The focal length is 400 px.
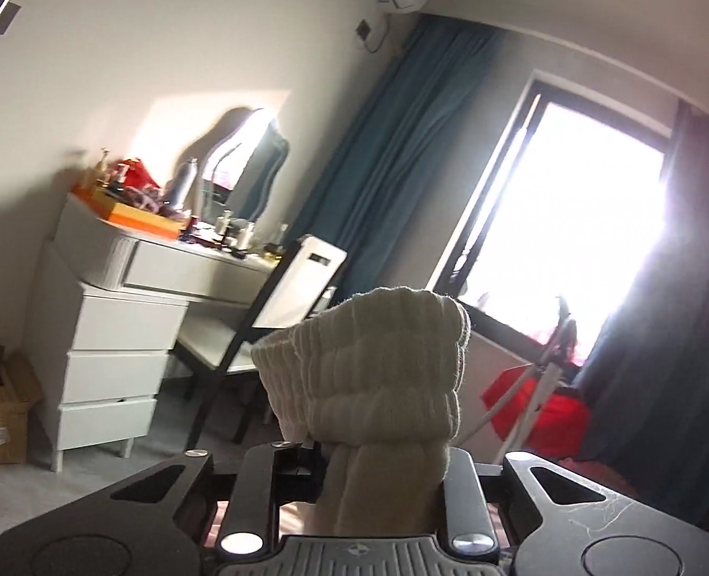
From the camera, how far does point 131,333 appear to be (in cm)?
95.7

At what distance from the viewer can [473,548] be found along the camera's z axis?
2.13 inches

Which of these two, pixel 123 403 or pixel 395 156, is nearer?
pixel 123 403

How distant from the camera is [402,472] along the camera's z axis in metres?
0.086

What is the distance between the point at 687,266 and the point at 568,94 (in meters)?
1.140

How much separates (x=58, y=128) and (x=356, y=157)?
145.3cm

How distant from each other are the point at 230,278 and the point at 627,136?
205.2 centimetres

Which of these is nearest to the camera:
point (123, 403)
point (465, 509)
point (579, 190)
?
point (465, 509)

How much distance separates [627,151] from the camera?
161.5 cm

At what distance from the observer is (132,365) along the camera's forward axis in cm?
99.8

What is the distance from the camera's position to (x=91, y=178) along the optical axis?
103.3 cm

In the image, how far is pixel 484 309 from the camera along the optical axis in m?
1.872

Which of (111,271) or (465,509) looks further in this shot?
(111,271)

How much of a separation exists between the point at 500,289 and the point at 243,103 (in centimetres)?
145.6

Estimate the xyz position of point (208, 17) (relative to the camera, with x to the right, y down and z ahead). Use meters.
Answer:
(-0.519, -0.995, 1.102)

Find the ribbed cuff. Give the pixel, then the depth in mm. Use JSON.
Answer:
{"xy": [371, 367], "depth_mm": 96}

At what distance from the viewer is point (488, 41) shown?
1.828 meters

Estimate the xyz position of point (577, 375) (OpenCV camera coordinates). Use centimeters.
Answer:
(92.7, 34.3, 142.1)
